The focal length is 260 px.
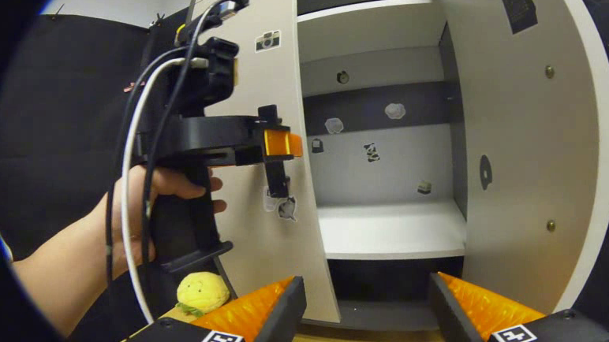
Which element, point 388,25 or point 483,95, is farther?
point 388,25

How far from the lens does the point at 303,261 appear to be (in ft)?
1.374

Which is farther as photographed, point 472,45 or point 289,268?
point 289,268

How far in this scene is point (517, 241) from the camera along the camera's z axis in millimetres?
137

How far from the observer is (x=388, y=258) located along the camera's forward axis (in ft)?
1.243

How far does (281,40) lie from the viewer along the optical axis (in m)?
0.343

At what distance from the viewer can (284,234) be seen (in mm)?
418

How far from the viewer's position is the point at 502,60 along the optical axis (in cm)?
13.1

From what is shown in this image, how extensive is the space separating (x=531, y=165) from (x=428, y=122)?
0.473 m

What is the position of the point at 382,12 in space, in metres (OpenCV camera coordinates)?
(0.115, -0.312, 0.339)

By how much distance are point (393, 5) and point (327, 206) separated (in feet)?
1.861

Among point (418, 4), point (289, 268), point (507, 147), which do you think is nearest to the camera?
point (507, 147)

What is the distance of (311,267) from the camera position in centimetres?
41.7

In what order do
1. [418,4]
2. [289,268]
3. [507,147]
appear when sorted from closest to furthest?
[507,147] → [418,4] → [289,268]

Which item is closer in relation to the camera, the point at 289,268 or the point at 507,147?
the point at 507,147

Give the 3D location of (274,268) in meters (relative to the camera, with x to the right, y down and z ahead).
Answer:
(-0.066, 0.207, 0.447)

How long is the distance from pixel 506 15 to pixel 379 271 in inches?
25.36

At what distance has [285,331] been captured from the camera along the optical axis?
11.1 cm

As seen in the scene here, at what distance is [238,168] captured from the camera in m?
0.421

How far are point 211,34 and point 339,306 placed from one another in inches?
27.45

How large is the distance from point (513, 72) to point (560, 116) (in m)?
0.068

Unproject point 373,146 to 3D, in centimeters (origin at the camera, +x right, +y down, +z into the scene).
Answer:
(17.2, -7.1, 61.4)

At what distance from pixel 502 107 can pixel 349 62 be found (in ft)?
1.674
